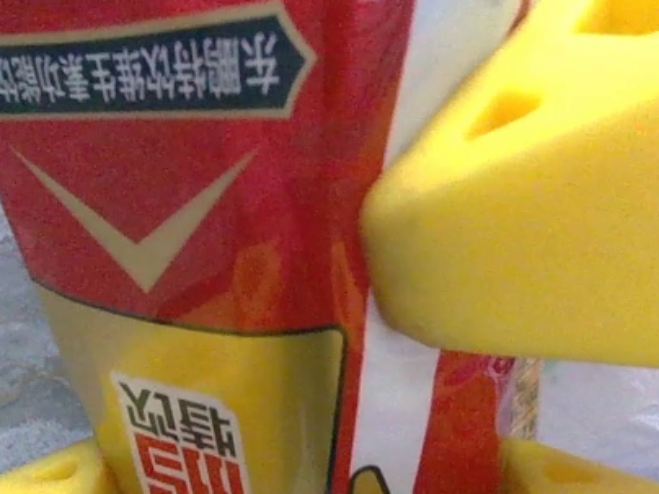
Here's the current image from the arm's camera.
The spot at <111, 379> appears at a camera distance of 0.070 m.
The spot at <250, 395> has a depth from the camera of 0.062 m.
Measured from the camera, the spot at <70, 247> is 0.063 m away.
